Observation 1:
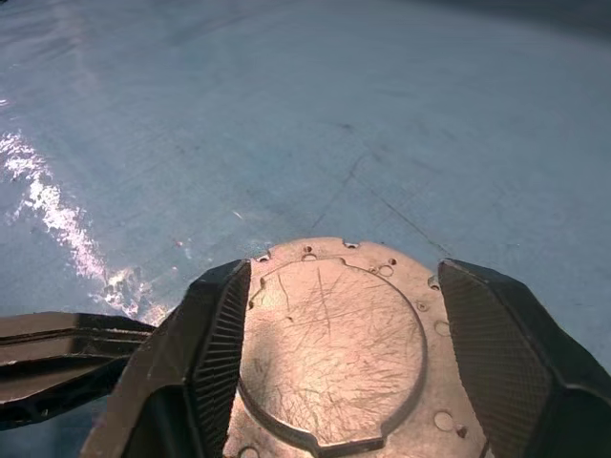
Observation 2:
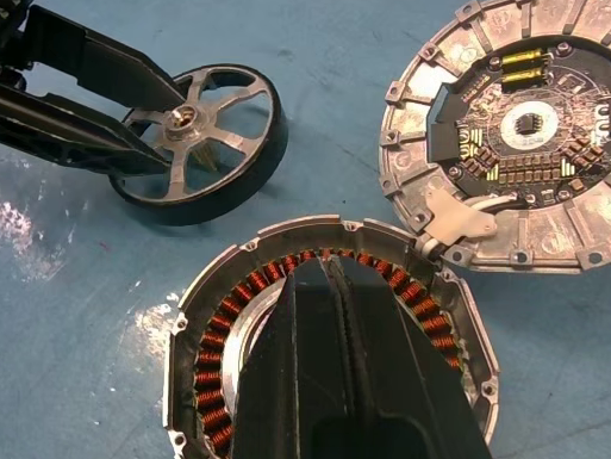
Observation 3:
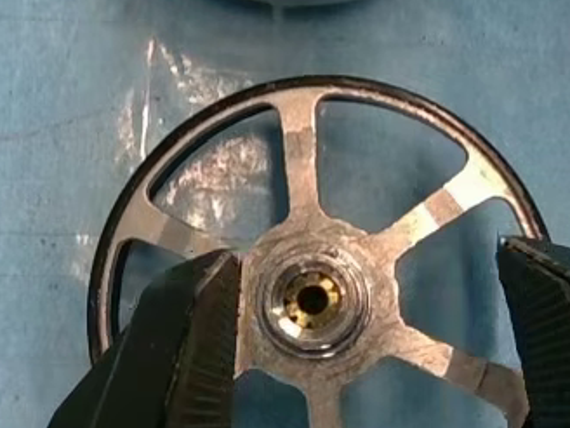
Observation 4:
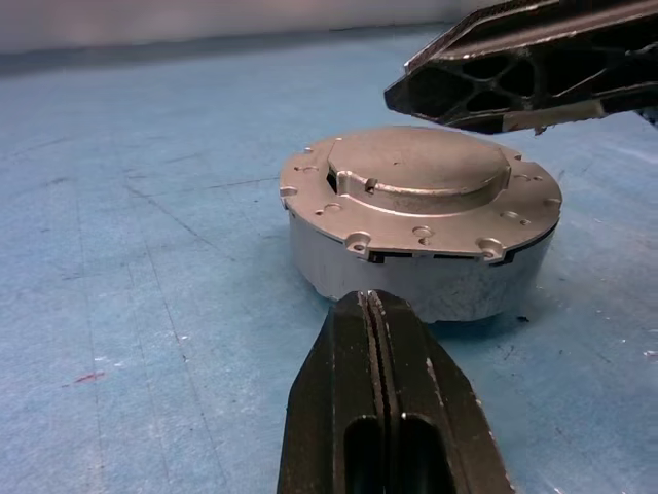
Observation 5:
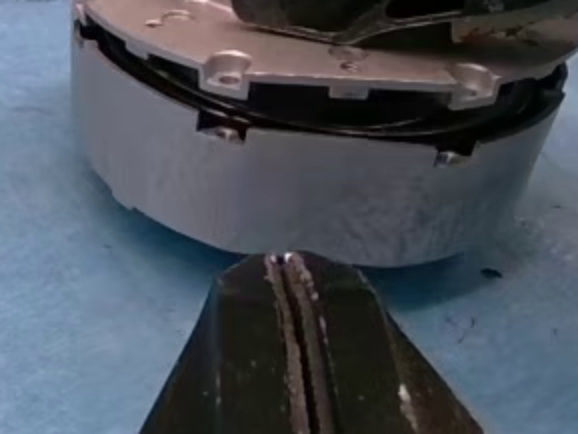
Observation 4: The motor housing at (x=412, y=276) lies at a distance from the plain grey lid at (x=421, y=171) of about four centimetres.
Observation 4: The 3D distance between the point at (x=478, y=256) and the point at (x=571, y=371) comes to six centimetres.
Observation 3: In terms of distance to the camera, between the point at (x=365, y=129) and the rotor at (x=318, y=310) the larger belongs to the point at (x=365, y=129).
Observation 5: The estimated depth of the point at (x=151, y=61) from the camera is thirteen centimetres.
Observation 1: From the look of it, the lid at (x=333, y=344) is eleven centimetres from the camera.
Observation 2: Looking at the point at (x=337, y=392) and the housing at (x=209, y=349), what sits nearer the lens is the point at (x=337, y=392).
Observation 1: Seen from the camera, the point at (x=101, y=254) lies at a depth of twenty centimetres.
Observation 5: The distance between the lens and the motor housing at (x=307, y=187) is thirteen centimetres.
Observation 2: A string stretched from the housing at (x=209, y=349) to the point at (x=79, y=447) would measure seven centimetres.
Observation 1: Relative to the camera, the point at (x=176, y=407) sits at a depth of six centimetres.
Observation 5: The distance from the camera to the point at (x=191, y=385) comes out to seven centimetres.
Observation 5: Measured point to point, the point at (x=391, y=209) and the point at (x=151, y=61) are five centimetres apart.
